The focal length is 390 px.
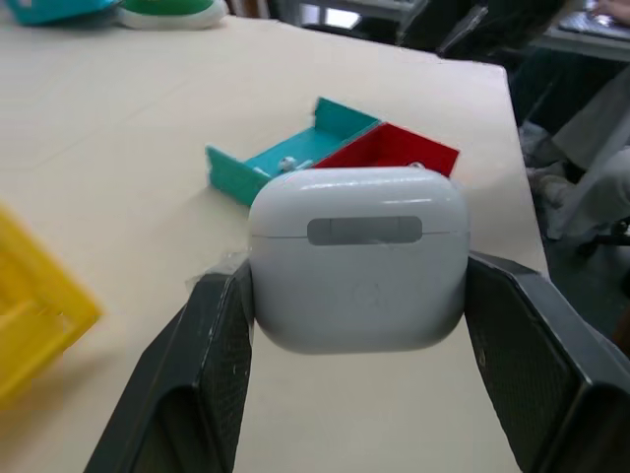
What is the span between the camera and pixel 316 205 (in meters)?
0.085

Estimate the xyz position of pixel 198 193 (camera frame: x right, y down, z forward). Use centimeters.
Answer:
(-9.0, -3.7, 30.5)

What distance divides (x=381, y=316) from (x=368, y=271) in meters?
0.011

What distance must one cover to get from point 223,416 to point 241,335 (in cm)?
1.8

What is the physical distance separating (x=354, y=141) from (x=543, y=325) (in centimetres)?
27.6

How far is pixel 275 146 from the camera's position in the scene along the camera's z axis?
0.358 metres

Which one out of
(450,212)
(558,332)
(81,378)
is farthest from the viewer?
(81,378)

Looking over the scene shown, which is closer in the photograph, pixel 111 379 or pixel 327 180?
pixel 327 180

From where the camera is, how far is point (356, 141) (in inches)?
12.71

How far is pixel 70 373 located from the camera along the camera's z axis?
18.1 centimetres

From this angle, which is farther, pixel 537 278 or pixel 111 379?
pixel 111 379

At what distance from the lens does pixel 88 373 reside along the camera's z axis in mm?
182

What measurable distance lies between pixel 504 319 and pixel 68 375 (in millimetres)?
191

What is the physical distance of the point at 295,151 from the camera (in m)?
0.354

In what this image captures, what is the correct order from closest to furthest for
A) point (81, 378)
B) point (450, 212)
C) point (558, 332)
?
point (558, 332) → point (450, 212) → point (81, 378)

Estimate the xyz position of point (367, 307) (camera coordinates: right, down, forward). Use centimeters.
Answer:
(1.2, 1.5, 9.0)

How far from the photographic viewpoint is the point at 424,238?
3.36 inches

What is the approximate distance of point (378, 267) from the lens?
0.088 metres

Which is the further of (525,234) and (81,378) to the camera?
(525,234)

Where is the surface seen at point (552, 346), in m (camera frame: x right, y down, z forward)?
(0.038, 0.017, 0.061)

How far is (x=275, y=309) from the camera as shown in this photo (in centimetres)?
9.2
